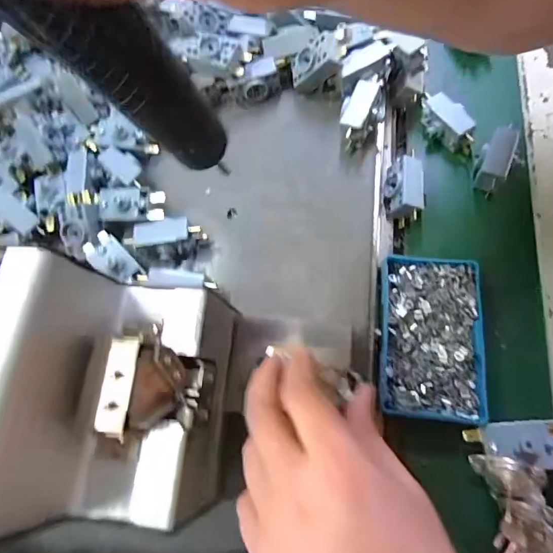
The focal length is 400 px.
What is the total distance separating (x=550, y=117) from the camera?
351 millimetres

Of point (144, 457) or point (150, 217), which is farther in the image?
point (150, 217)

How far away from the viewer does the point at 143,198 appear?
341 mm

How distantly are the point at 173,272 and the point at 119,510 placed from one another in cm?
15.5

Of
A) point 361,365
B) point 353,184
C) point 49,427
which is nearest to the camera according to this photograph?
point 49,427

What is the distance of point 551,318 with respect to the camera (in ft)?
1.006

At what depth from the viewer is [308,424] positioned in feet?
0.621

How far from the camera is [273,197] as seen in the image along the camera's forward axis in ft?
1.121

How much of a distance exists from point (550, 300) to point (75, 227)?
382 mm

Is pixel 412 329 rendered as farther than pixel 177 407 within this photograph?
Yes

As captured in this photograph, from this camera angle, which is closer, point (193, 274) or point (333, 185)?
point (193, 274)

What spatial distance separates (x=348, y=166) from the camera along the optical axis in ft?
1.128

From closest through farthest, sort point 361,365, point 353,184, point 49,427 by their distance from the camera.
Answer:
point 49,427, point 361,365, point 353,184

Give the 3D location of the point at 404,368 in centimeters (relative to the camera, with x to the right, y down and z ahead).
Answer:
(9.5, 6.8, 30.9)

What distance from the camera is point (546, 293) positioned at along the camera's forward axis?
0.311 m

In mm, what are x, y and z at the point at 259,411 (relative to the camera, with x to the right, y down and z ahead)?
(-8, 68, 209)

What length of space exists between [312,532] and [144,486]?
0.095 meters

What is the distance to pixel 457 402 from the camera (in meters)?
0.294

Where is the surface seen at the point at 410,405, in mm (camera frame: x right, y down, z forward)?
(94, 90, 292)

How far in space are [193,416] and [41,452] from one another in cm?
7.6

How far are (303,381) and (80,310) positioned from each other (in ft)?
0.427

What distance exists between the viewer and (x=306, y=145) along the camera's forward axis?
35.5 centimetres

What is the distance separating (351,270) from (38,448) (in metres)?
0.229
